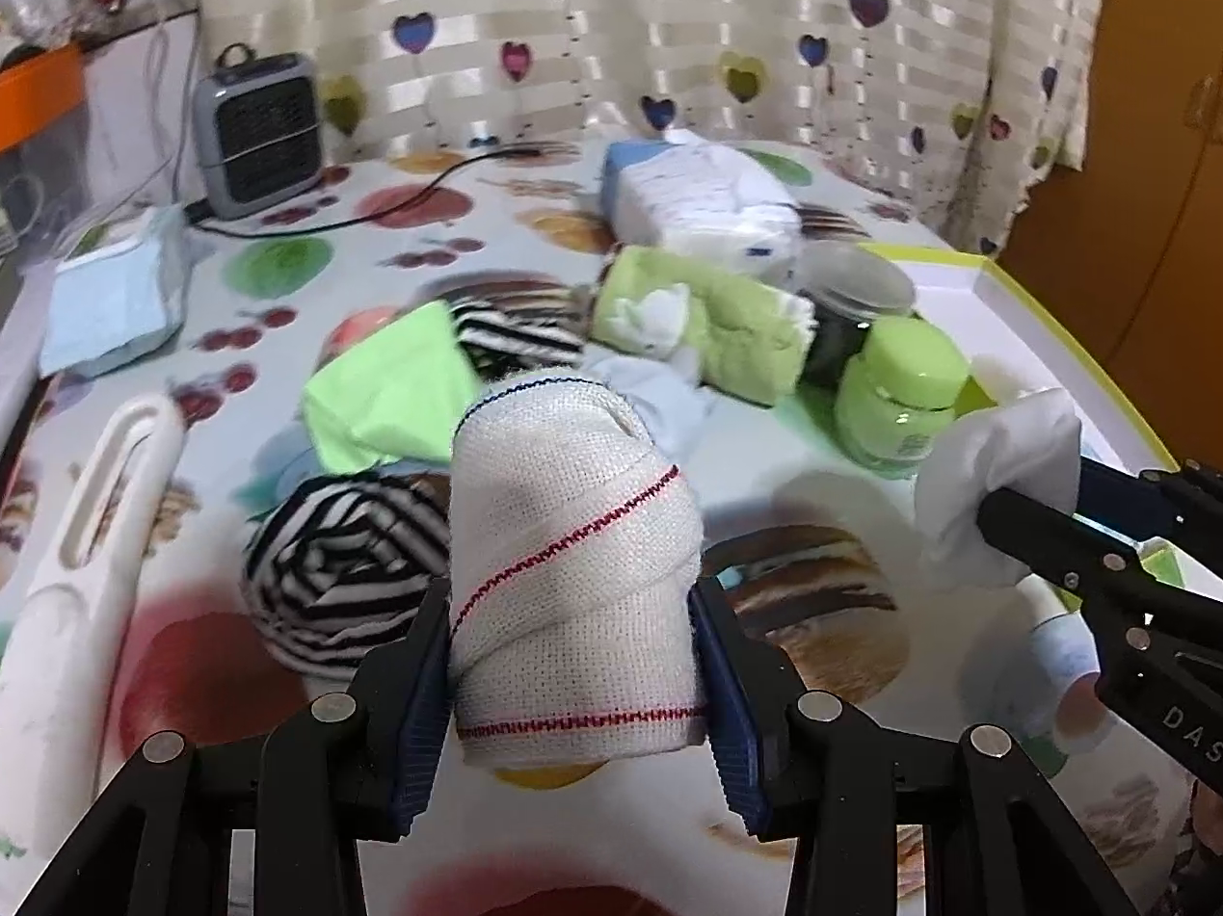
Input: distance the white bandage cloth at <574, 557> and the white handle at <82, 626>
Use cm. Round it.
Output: 19
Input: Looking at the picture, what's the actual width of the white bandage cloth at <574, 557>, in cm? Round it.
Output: 4
